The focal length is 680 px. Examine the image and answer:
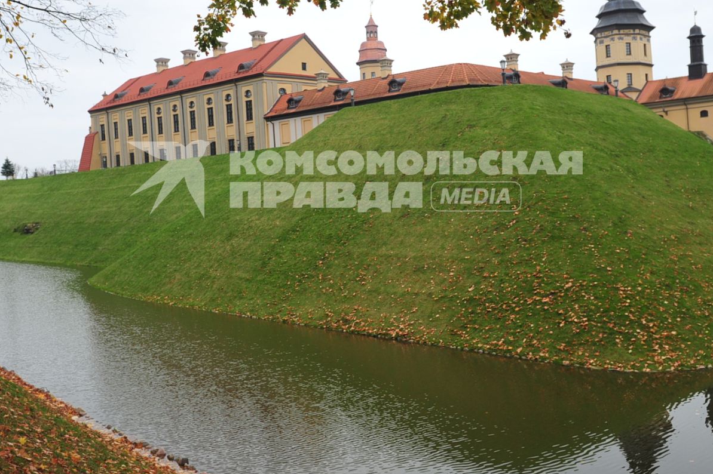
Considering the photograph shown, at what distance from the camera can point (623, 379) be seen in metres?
16.5

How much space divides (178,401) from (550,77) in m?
57.3

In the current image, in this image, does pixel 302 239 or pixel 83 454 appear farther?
pixel 302 239

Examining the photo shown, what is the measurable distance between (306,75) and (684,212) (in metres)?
45.1

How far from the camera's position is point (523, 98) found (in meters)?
34.4

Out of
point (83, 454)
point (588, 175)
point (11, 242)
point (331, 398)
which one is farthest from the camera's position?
point (11, 242)

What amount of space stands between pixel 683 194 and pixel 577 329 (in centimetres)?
1240

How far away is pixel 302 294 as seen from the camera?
84.7 ft

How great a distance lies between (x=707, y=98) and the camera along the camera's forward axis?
2708 inches

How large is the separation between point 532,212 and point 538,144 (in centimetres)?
528

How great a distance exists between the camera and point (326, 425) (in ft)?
47.1

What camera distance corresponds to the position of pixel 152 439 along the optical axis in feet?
45.4

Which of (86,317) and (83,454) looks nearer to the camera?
(83,454)

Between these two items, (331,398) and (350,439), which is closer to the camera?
(350,439)

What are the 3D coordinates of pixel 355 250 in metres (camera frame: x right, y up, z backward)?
(-0.06, -0.50, -27.04)

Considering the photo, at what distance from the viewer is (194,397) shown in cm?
1659

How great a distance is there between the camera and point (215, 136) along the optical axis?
67.3 meters

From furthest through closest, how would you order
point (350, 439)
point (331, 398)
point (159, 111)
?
1. point (159, 111)
2. point (331, 398)
3. point (350, 439)

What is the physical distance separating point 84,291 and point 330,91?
100 feet

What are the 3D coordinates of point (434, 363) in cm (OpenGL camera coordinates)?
(208, -335, -1848)

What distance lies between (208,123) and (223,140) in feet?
10.1

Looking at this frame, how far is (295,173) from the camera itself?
118ft

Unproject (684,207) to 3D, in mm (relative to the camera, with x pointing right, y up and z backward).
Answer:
(12806, 1186, -26591)
